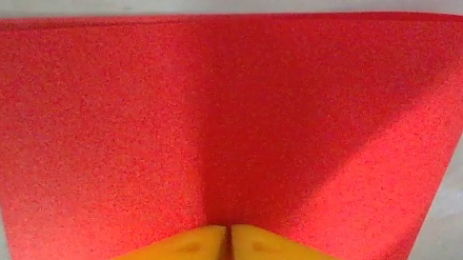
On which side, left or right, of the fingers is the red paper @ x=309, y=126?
Right.

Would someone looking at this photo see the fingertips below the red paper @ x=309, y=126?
Yes.

